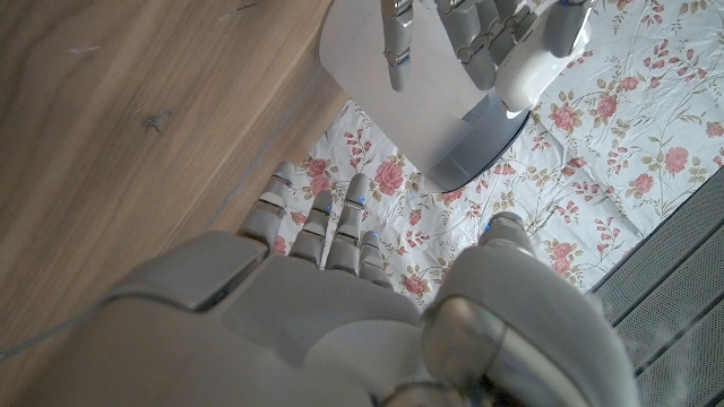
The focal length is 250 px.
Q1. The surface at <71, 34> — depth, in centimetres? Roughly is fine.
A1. 13 cm, roughly.

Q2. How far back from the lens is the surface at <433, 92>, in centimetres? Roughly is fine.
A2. Roughly 30 cm.

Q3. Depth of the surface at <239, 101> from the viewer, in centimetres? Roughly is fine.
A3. Close to 28 cm.

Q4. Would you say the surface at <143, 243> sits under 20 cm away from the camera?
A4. no

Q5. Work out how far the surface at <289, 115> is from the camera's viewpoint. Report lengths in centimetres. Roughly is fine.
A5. About 41 cm from the camera.

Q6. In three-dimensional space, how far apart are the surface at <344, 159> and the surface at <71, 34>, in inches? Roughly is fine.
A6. Looks like 23 in.

